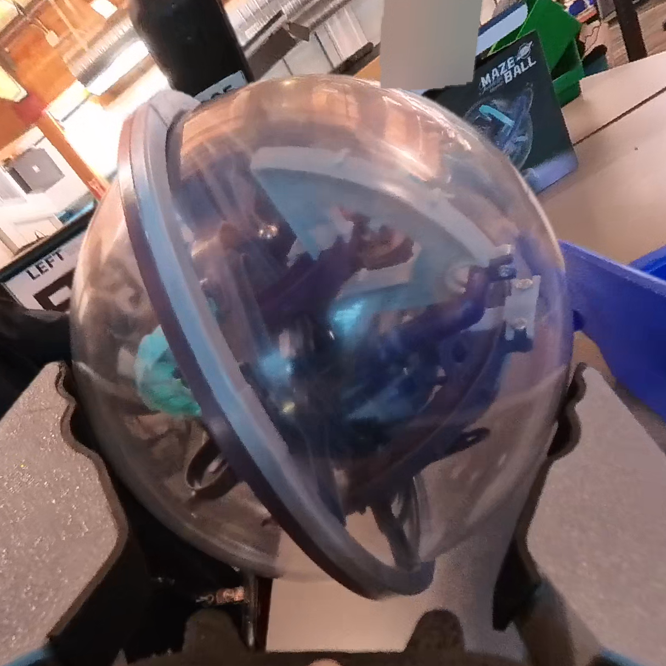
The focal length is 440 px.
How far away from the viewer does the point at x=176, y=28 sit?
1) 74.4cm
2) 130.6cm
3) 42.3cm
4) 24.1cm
4
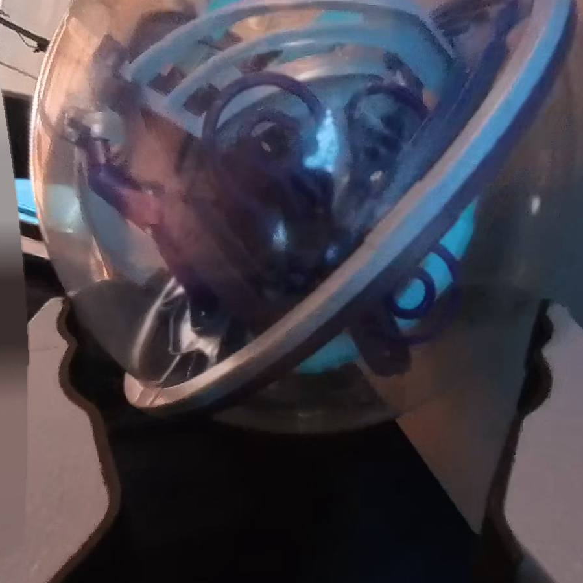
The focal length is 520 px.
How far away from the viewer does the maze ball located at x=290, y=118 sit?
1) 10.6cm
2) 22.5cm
1
